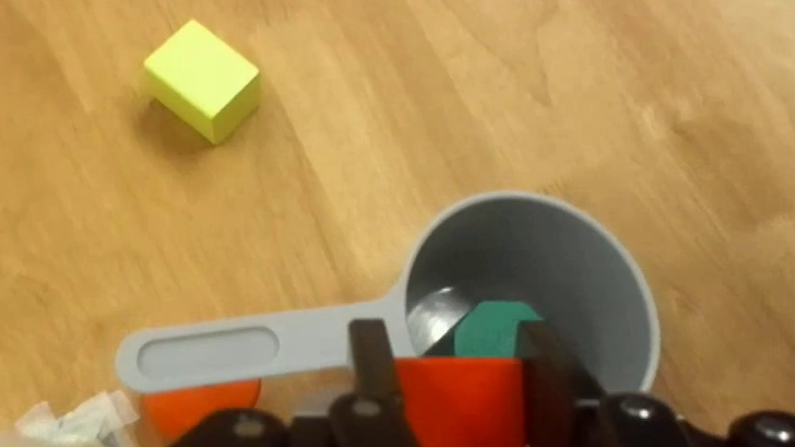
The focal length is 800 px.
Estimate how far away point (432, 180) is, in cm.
33.1
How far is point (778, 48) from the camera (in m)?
0.389
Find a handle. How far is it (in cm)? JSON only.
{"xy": [261, 345], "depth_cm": 23.5}
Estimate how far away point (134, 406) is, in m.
0.279
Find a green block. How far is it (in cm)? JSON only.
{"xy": [484, 338], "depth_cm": 26.2}
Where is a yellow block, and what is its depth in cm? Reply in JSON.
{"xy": [202, 78], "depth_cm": 29.7}
